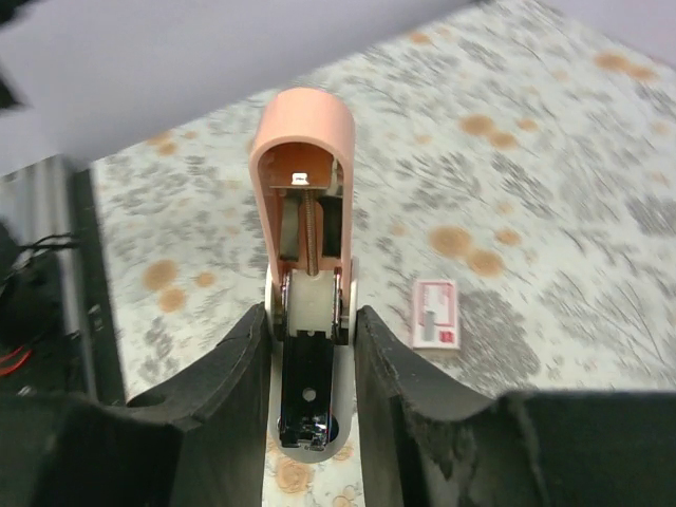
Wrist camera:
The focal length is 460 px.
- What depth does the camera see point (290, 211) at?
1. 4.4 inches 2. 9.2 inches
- 1
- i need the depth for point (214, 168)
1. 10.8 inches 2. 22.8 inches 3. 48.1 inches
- 2
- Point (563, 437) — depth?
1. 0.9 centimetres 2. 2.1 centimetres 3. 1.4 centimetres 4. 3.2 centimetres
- 4
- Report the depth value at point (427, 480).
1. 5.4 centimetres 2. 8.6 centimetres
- 1
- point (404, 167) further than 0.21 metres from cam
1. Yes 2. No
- 1
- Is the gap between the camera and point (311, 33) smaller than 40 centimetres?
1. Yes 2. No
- 2
